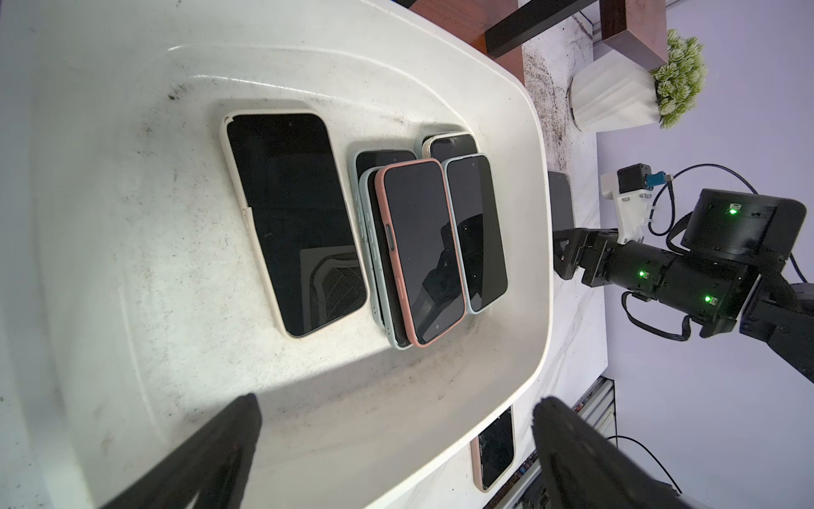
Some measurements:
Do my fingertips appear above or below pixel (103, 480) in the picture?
Above

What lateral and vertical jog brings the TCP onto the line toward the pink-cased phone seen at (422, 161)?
Right 1.9 centimeters, up 3.9 centimeters

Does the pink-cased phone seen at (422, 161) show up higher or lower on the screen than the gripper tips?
Higher

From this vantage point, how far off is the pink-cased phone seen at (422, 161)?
25.9 centimeters

